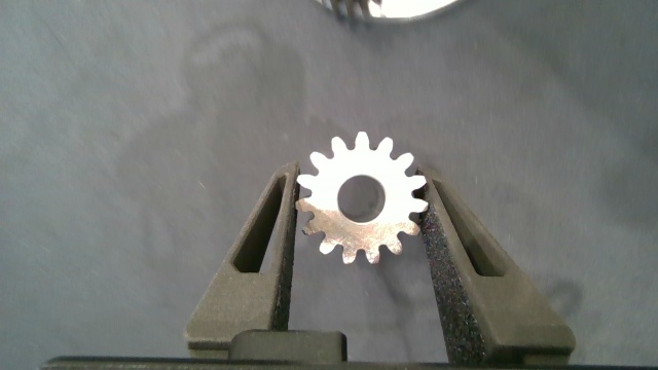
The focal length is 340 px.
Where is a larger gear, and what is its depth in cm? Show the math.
Location: (360, 162)
Endpoints: (362, 132), (362, 249)
Size in the image = 249 - 132 = 117 px
Physical size ≈ 3.7 cm
Depth = focal length × physical size / size in the image = 340 × 3.7 / 117 = 10.8 cm
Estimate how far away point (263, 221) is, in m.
0.09
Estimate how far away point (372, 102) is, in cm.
18.5
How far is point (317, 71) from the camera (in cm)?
18.7
